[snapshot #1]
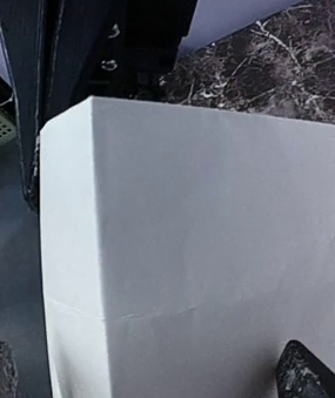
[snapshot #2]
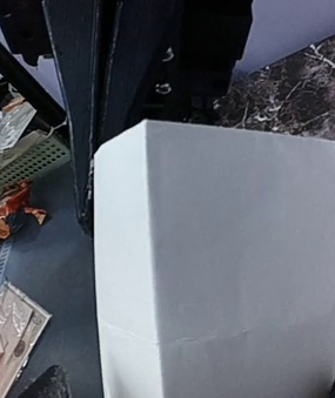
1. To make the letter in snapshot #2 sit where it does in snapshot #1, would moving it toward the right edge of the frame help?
no
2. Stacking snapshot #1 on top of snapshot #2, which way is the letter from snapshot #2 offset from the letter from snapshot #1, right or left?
right
